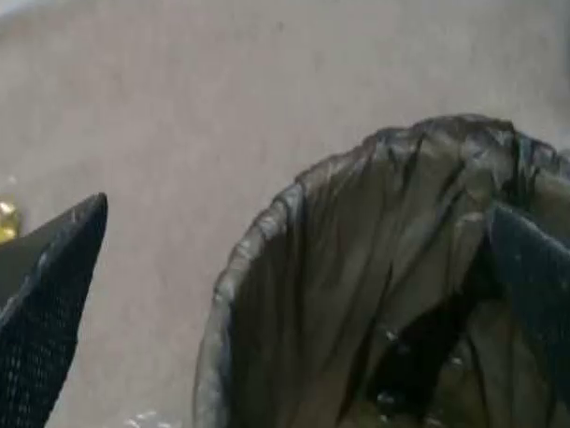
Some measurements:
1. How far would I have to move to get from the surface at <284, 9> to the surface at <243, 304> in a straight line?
74.4 centimeters
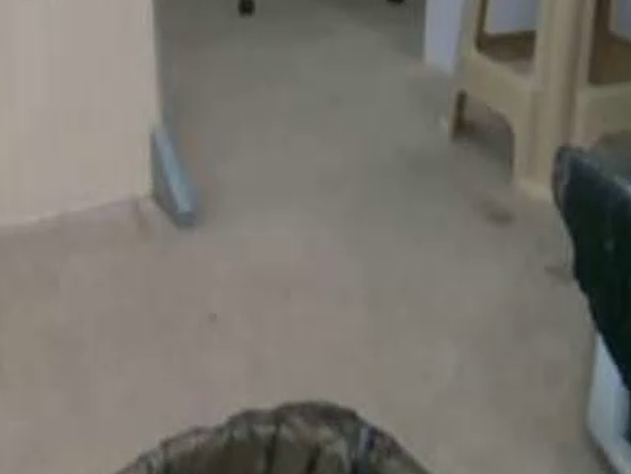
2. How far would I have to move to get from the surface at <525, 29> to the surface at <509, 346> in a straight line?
73.2 centimeters
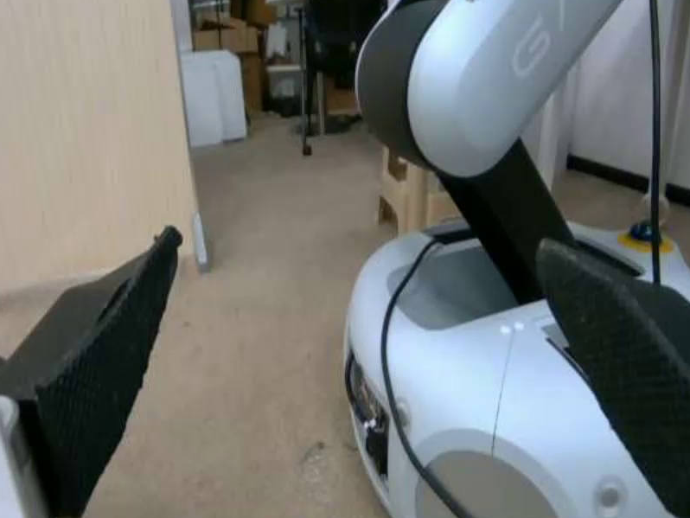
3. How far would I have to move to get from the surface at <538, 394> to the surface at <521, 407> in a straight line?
2.1 centimeters
